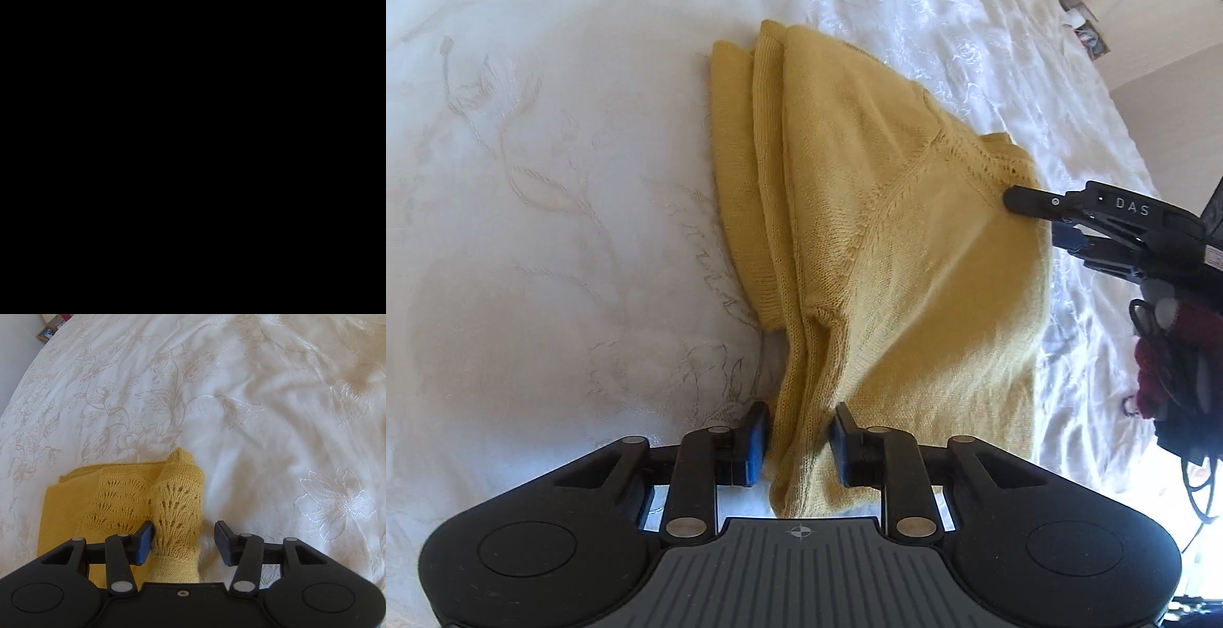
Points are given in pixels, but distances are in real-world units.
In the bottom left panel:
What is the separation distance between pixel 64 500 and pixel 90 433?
0.375 feet

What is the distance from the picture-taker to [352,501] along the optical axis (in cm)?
12.4

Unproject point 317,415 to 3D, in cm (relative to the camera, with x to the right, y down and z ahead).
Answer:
(11.4, -5.2, 16.1)

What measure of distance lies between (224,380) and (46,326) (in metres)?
1.955

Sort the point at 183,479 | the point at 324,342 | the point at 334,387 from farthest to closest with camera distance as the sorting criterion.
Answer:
the point at 324,342 → the point at 334,387 → the point at 183,479

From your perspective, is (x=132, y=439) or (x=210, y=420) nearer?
(x=210, y=420)

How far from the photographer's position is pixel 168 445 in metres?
0.205

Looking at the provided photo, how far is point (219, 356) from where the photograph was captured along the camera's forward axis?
0.233m

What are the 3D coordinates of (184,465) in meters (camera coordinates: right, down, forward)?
(-0.006, -0.004, 0.147)

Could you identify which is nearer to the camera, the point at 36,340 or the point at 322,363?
the point at 322,363

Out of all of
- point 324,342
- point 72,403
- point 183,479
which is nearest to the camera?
point 183,479

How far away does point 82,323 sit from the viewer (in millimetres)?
615

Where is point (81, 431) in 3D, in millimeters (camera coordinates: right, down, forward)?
(-168, -62, 278)

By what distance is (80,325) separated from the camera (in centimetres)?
61.2

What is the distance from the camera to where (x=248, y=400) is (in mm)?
193

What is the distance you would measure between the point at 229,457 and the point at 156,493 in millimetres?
73

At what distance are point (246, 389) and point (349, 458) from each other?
0.122 meters

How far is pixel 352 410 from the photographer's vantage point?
0.479 ft

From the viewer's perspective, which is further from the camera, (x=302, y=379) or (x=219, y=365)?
(x=219, y=365)

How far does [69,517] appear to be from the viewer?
17.7 centimetres

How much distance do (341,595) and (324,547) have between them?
9.2cm

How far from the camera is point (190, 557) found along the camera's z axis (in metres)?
0.121

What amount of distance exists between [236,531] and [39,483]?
1.058 feet
